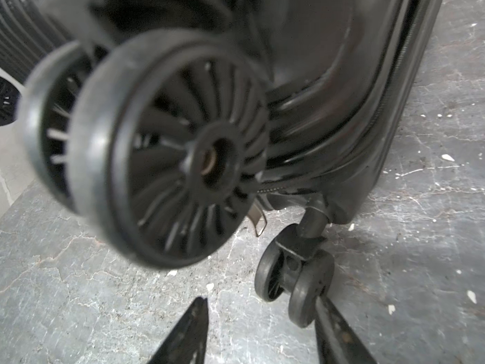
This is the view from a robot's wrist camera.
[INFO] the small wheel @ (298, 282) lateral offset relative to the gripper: 2 cm right
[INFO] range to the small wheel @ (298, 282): 15 cm
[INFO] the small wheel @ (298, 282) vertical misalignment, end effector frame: 3 cm down
